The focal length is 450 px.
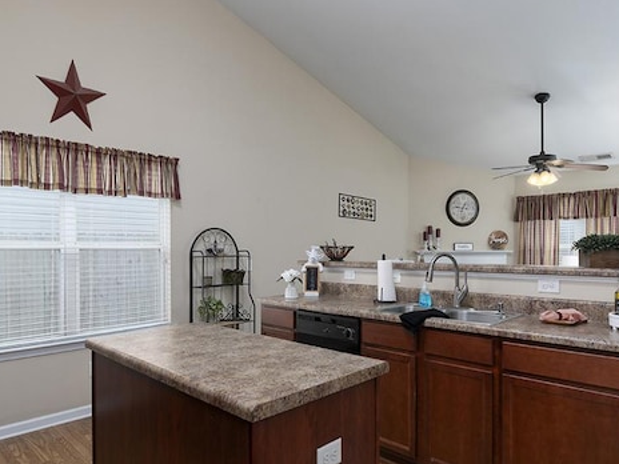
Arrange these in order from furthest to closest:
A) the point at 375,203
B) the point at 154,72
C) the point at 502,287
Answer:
the point at 375,203, the point at 154,72, the point at 502,287

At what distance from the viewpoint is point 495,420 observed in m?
2.19

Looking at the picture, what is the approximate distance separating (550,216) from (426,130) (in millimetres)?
2781

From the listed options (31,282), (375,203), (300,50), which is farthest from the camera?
(375,203)

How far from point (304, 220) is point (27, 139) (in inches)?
112

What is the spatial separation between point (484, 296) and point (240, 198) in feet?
8.52

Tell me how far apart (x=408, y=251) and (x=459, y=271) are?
385 centimetres

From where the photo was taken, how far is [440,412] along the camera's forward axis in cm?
239

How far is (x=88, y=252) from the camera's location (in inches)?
139

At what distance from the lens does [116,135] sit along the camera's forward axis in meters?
3.69

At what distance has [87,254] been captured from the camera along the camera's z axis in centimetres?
354

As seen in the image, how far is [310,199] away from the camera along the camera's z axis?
527 centimetres

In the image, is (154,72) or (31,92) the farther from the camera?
(154,72)

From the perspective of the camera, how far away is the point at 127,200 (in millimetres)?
3774

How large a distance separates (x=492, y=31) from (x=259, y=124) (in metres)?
2.31

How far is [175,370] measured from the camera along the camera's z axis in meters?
1.34

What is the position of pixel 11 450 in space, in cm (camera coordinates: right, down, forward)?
(-198, 145, 287)

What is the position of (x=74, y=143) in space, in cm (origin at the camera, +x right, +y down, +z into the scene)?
(-180, -67, 342)

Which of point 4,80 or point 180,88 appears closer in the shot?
point 4,80

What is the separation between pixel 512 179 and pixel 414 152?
1937 mm

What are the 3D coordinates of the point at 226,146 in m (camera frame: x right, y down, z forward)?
(-0.83, -0.84, 4.46)

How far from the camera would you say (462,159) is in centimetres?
666
